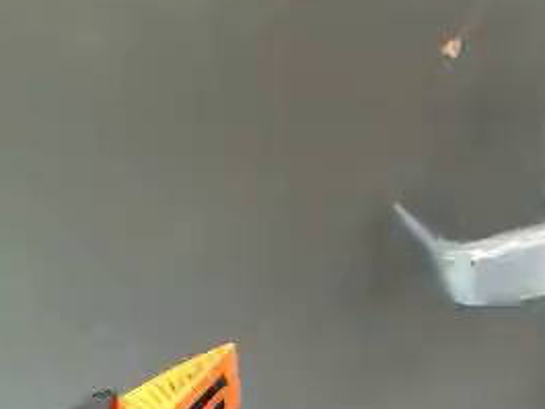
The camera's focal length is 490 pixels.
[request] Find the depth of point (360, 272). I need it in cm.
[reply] 20.0
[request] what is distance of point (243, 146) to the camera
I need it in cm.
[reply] 18.5
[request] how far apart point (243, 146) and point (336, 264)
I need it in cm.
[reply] 5.9
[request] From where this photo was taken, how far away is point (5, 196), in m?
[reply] 0.221
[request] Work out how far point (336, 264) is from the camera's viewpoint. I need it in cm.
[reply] 20.0
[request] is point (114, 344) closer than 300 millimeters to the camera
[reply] Yes
